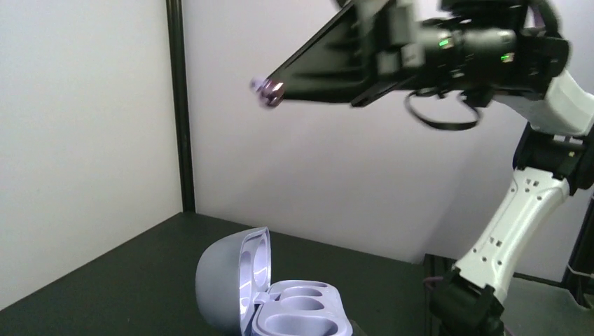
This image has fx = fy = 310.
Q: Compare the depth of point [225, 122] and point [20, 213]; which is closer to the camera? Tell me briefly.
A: Looks like point [20, 213].
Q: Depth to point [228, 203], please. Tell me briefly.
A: 37.7in, roughly.
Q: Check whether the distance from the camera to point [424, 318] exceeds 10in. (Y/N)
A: Y
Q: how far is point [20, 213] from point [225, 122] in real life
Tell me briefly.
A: Best guess: 19.4in.
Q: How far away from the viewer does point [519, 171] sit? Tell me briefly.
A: Maybe 17.9in.
